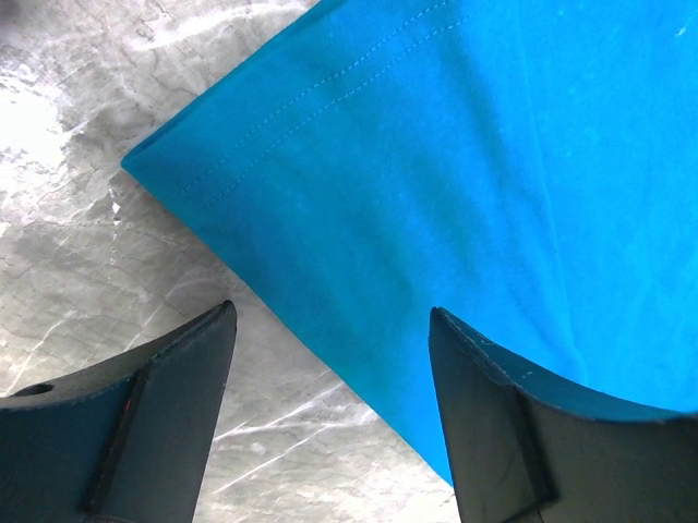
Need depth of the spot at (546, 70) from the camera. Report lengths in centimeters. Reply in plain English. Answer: The spot at (546, 70) appears at a camera distance of 15.0cm.
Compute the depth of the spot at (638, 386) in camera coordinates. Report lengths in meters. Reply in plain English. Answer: The estimated depth of the spot at (638, 386) from the camera is 0.286m.
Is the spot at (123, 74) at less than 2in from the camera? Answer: no
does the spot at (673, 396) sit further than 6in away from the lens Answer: yes
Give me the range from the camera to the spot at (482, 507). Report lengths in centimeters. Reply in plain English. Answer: The spot at (482, 507) sits 8.9cm from the camera.
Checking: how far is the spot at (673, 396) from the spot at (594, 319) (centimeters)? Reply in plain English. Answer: The segment joining the spot at (673, 396) and the spot at (594, 319) has a length of 15.0cm.
